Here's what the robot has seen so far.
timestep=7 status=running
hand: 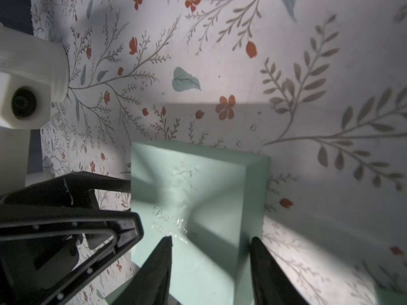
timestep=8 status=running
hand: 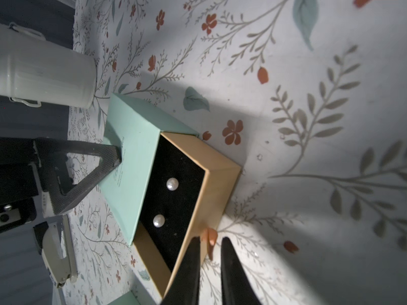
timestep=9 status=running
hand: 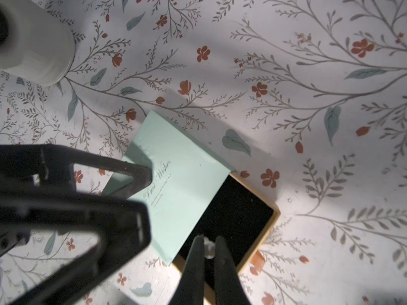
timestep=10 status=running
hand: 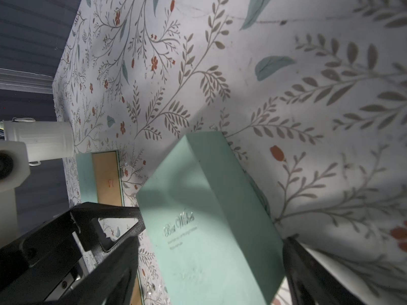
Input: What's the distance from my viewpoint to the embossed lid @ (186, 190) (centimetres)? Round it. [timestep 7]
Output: The embossed lid @ (186, 190) sits about 10 cm away.
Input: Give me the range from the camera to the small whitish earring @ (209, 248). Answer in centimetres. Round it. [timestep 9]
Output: It's 13 cm away.
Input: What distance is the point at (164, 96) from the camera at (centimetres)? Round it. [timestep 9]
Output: The depth is 20 cm.
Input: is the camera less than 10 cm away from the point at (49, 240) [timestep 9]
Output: no
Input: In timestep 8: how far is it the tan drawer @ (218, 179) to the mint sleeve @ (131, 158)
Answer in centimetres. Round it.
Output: Best guess: 8 cm.
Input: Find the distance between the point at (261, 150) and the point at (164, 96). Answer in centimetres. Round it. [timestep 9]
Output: Just about 12 cm.
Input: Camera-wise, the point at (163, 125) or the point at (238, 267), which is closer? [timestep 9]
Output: Closer: the point at (238, 267)
